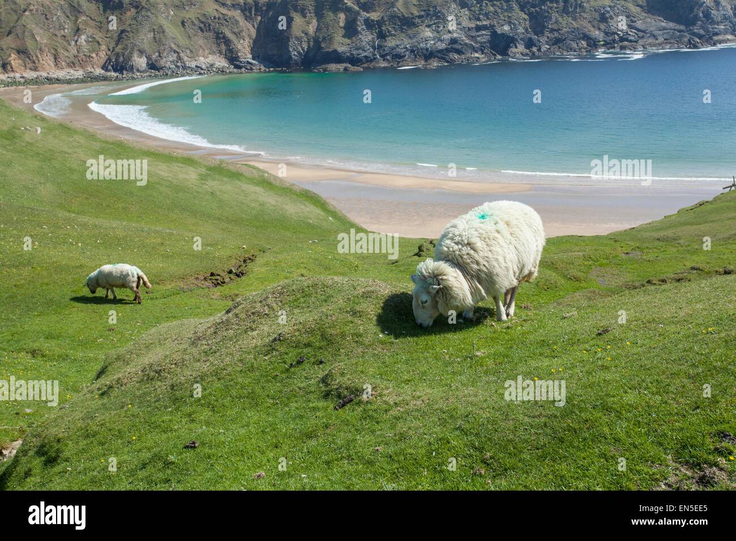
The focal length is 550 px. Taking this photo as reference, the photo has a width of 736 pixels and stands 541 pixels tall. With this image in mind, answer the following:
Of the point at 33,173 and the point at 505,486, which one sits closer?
the point at 505,486

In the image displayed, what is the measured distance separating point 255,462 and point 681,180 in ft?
247

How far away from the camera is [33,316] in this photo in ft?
90.5

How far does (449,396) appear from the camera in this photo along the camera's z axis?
44.7ft

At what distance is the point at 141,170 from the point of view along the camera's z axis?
166ft

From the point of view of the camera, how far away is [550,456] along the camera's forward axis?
35.6 ft

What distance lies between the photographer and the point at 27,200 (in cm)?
4059

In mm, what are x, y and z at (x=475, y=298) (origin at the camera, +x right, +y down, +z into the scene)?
(3381, 883, 17203)

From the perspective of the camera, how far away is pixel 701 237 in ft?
123

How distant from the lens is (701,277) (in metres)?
27.2

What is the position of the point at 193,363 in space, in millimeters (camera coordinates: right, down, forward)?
(-5894, 3124, 18422)

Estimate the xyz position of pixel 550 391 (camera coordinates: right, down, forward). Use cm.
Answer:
(423, 282, 1267)

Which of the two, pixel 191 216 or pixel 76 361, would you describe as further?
pixel 191 216

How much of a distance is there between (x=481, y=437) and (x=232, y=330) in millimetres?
10737

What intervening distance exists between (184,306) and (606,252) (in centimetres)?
2584

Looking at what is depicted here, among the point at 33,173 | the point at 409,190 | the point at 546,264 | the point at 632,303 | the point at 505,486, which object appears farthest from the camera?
the point at 409,190

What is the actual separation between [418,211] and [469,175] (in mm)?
19176

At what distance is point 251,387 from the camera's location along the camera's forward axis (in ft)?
53.0

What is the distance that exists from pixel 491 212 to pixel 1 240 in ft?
100.0

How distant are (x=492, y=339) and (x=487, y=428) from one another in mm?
4807

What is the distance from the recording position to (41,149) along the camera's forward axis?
163 feet

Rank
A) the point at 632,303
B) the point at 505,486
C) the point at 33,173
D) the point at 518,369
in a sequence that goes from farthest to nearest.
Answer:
1. the point at 33,173
2. the point at 632,303
3. the point at 518,369
4. the point at 505,486

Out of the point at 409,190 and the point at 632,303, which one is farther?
the point at 409,190
